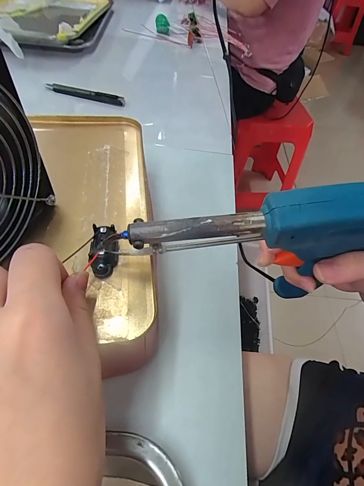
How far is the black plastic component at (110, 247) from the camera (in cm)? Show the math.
Edge pixels: (105, 226), (102, 279)
True span across the view ≈ 3.5 cm
Span in pixels = √((105 - 102)² + (279 - 226)²) = 53 px
Focal length ≈ 280 px
Depth = focal length × true span / span in pixels = 280 × 3.5 / 53 = 18.5 cm
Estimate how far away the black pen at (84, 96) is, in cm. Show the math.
Edge pixels: (44, 85), (125, 102)
True span across the view ≈ 13.0 cm
Span in pixels = √((125 - 44)² + (102 - 85)²) = 83 px
Depth = focal length × true span / span in pixels = 280 × 13.0 / 83 = 43.9 cm
